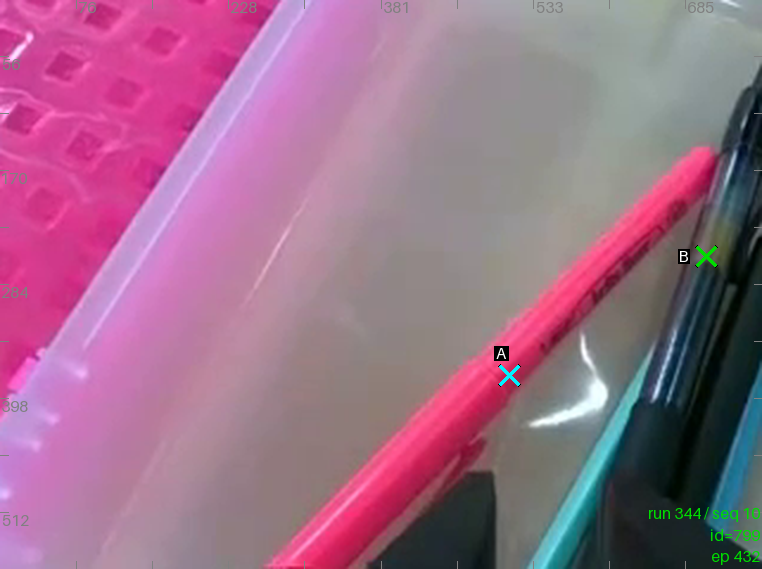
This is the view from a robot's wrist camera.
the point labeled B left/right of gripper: Right.
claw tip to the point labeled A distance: 0.05m.
